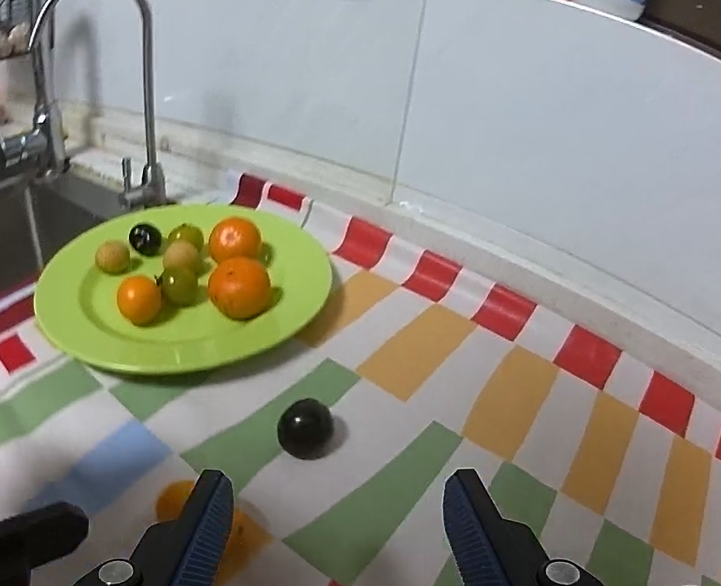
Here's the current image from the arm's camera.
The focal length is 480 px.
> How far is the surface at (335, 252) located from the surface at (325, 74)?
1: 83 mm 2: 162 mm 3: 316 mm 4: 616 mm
2
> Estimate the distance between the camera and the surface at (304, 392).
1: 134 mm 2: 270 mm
2
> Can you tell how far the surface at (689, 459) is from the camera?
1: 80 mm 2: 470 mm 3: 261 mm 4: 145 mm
3
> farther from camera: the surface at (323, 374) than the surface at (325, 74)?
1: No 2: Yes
1
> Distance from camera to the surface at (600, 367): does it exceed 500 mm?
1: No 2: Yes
1
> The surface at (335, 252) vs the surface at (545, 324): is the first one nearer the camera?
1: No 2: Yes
1
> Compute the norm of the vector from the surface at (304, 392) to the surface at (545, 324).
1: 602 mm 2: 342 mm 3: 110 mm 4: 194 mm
4
